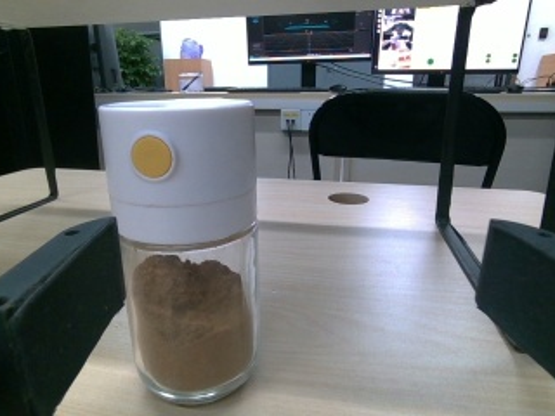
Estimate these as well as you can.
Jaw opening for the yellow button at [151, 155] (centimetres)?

1.4cm

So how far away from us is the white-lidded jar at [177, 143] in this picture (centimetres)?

12.5cm

